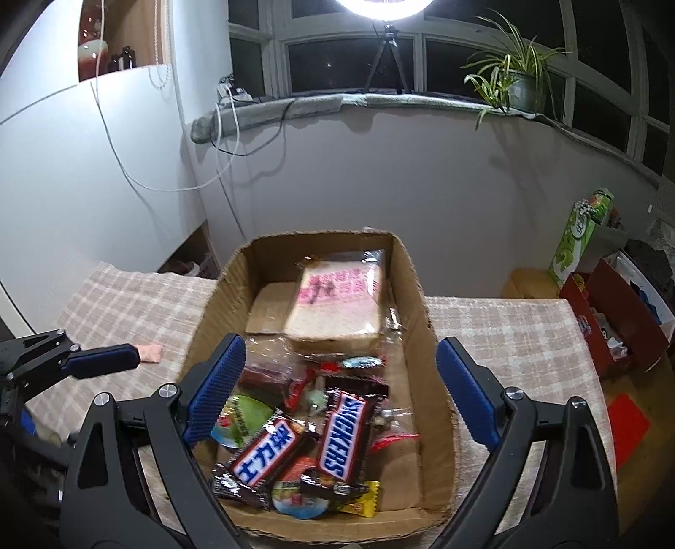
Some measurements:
Measured point to point, the pink sweet at pixel column 150, row 353 and the spot at column 514, row 142 are 75 cm apart.
Of the spot at column 514, row 142 and the pink sweet at pixel column 150, row 353, the one nearer the lens is the pink sweet at pixel column 150, row 353.
As for the spot at column 436, row 145 and the spot at column 511, row 412, the farther away is the spot at column 436, row 145.
Relative to the camera, the spot at column 294, row 130 sits at a depth of 54 cm.
The camera sees the spot at column 190, row 230 at a depth of 67 cm.
Seen from the camera, the spot at column 192, row 204 lies at a depth of 67 cm.
